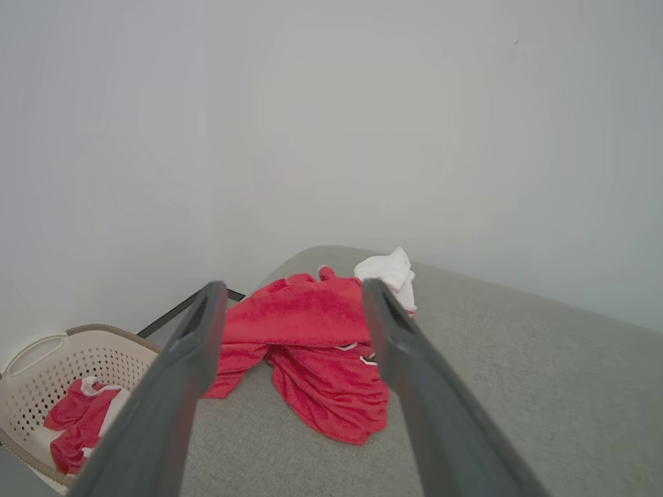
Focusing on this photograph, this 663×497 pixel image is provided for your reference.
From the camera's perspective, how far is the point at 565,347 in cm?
34.9

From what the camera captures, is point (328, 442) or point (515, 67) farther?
point (515, 67)

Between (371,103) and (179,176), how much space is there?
18.35 inches

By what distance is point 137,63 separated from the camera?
0.59 metres

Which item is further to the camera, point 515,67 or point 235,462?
point 515,67

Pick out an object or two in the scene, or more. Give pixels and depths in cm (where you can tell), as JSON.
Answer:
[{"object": "basket", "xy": [62, 366], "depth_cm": 52.5}, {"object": "garment", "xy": [317, 345]}]

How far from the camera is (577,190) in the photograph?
579 mm

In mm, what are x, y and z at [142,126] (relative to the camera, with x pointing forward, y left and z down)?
(640, 383, -248)

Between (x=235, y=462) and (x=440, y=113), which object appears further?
(x=440, y=113)

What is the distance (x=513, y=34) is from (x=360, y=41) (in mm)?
237

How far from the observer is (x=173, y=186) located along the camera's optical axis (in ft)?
2.48

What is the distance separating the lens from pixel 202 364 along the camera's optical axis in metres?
0.07

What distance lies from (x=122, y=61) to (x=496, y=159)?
27.03 inches

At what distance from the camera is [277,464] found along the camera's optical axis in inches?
9.22

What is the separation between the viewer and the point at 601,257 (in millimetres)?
608

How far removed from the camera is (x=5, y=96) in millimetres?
424

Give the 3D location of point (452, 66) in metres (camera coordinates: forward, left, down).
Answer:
(0.559, -0.196, -0.298)

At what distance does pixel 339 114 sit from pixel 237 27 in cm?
27.2
